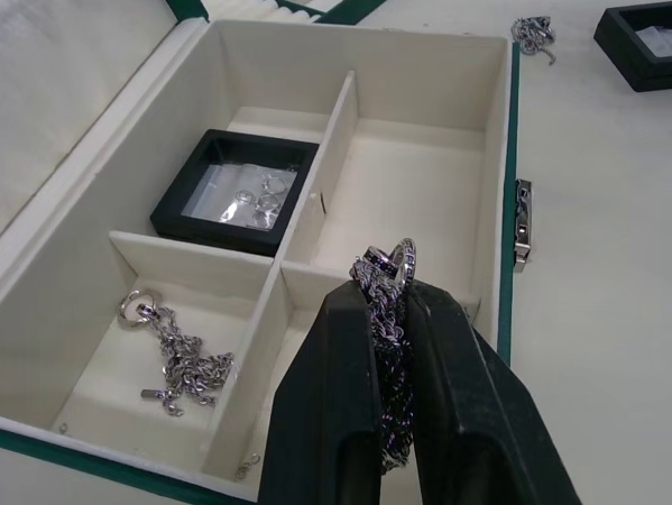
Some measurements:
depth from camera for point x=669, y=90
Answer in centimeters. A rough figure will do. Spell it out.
Twenty-seven centimetres.
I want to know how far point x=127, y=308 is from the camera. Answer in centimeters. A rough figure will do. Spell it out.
Twenty centimetres.
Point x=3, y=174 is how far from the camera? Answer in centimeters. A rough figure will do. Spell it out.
Seventeen centimetres.
